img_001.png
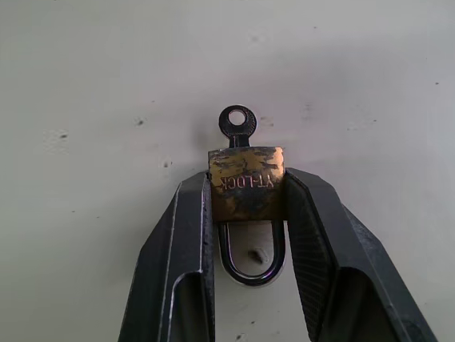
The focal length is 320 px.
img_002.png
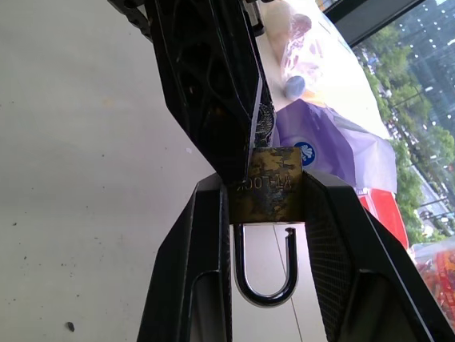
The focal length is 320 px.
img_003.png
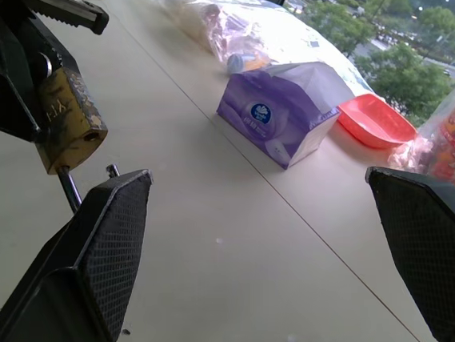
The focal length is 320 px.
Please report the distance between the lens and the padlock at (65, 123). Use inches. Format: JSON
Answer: {"answer_in": 4.1}
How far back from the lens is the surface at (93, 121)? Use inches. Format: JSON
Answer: {"answer_in": 4.1}
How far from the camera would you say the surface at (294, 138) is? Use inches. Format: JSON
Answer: {"answer_in": 13.3}
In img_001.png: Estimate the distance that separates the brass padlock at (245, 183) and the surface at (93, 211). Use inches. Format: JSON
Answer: {"answer_in": 2.2}
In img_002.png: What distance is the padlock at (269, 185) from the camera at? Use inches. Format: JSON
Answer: {"answer_in": 3.7}
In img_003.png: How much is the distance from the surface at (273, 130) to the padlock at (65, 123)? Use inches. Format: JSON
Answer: {"answer_in": 10.6}
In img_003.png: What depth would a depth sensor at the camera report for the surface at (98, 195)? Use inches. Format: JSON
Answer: {"answer_in": 2.9}
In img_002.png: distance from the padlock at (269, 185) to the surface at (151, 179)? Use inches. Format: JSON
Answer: {"answer_in": 6.3}
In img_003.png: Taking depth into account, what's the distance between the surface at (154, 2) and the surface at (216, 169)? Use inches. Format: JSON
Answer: {"answer_in": 18.9}
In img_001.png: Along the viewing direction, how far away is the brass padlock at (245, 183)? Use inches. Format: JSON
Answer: {"answer_in": 3.7}
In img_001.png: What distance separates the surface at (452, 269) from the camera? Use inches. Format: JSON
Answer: {"answer_in": 4.2}
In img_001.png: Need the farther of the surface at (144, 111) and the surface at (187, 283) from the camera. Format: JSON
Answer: {"answer": "surface at (144, 111)"}
